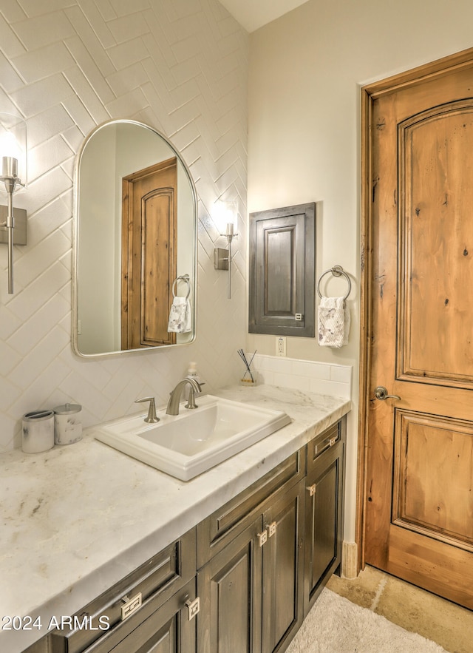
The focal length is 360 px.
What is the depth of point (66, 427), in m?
1.244
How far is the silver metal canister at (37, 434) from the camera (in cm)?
117.2
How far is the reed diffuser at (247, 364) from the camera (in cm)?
215.0
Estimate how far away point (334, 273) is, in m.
1.855
